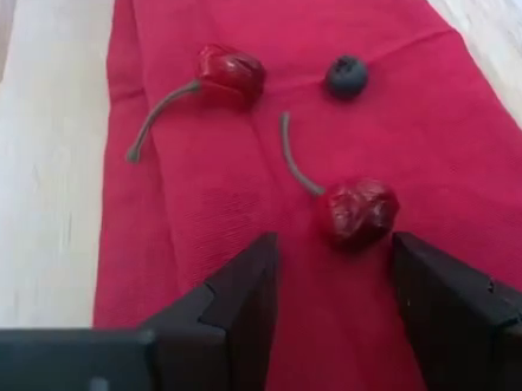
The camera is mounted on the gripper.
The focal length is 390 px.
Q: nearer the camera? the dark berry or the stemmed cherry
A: stemmed cherry
